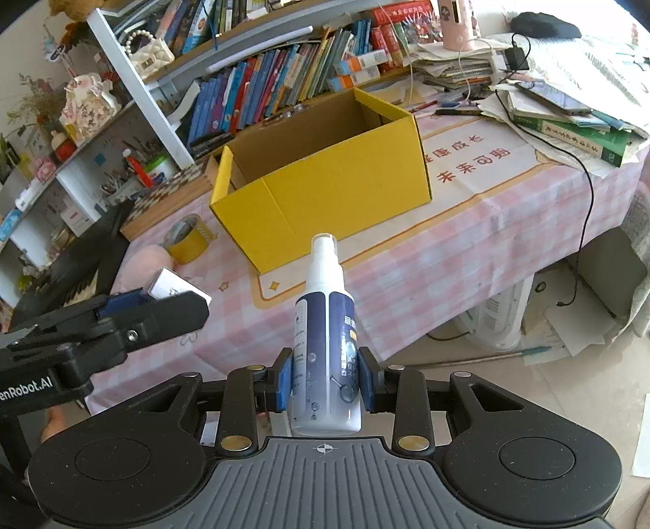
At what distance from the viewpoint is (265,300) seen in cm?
34.9

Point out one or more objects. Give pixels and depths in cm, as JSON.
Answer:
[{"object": "pink plush pig", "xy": [142, 263], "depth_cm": 40.7}, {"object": "yellow tape roll", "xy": [189, 240], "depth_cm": 45.3}, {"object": "fan", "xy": [499, 313], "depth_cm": 74.2}, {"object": "chessboard case", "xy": [170, 200], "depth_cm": 63.6}, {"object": "pink checked tablecloth", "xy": [407, 269], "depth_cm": 32.7}, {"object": "white spray bottle", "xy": [325, 350], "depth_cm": 12.7}]

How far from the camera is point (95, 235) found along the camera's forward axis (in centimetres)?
71.6

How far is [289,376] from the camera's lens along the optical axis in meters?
0.117

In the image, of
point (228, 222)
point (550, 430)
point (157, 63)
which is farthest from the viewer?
point (157, 63)

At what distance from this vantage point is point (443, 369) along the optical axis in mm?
945

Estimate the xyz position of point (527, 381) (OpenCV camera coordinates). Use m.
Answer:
(0.654, 0.326, 0.795)

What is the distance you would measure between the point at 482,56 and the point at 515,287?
57.5cm

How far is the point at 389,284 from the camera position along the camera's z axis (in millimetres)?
335

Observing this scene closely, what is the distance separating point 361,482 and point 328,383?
76 mm

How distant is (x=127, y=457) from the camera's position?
4.3 centimetres

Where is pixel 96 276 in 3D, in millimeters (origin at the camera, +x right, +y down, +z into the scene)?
(-576, -13, 604)

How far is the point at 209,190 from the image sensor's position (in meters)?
0.648

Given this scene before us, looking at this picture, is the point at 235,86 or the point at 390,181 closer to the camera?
the point at 390,181

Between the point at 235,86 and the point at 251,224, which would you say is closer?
the point at 251,224

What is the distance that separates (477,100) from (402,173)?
14.30 inches

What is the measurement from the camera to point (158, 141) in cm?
84.7

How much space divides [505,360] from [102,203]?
149.5cm
